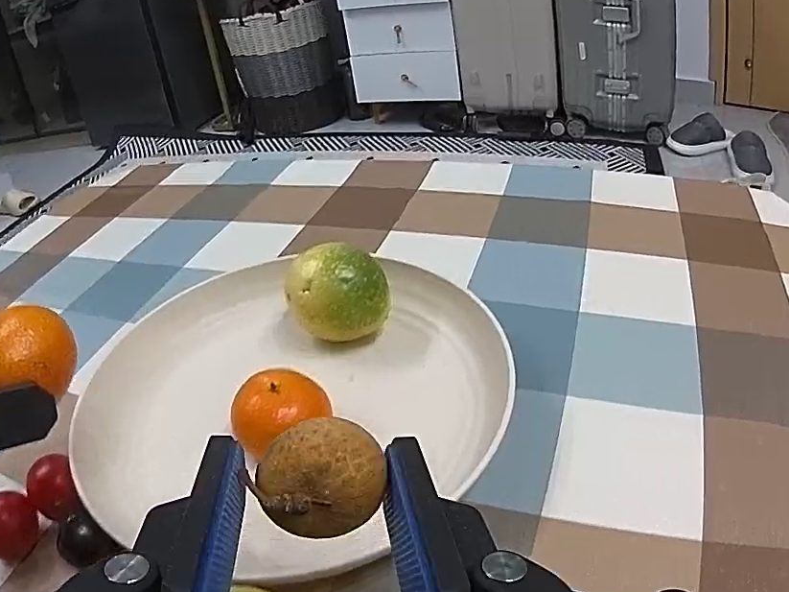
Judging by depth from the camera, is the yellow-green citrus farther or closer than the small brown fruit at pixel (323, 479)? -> farther
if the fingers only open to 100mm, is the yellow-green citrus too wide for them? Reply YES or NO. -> NO
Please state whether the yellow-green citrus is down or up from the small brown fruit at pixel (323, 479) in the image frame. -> up
